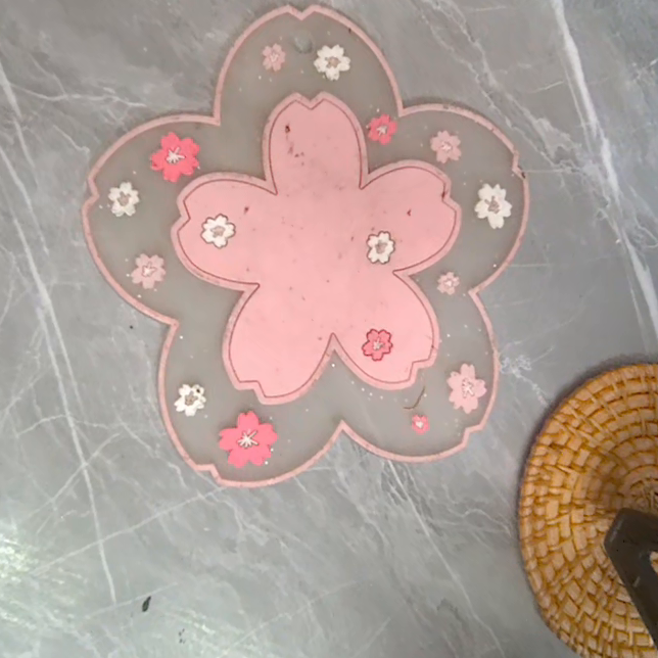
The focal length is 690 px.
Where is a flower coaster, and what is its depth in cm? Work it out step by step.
Location: (309, 225)
Endpoints: (235, 44), (414, 460)
Size in pixels = sqrt((414 - 235)**2 + (460 - 44)**2) = 453 px
True size ~ 14.8 cm
Distance from the camera = focal length * true size / size in pixels = 690 * 14.8 / 453 = 22.5 cm
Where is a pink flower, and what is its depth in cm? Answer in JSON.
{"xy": [247, 442], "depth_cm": 23.0}
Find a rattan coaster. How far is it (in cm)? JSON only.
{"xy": [649, 442], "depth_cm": 25.9}
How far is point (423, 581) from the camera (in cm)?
24.3
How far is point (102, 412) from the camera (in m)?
0.224
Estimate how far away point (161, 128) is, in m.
0.230
